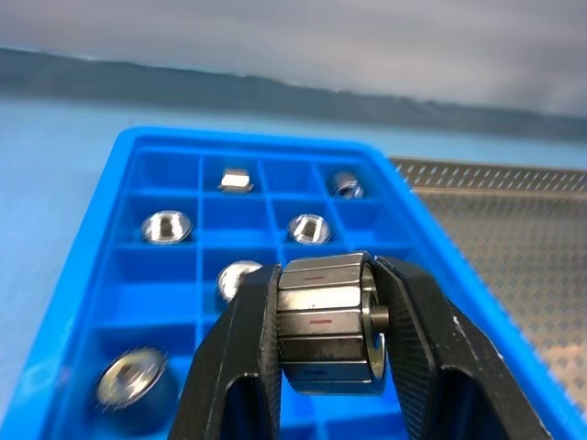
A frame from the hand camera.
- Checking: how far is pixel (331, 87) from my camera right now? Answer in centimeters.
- Around 61.7 cm
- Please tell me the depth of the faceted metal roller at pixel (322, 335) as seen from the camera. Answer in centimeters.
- Around 8.1 cm
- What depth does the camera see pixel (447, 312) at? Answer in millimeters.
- Around 70 mm
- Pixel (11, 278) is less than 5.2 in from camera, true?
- No
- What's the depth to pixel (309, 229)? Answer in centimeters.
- Around 26.8 cm
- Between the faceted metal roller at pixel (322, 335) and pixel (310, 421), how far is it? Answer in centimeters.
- Around 9.4 cm
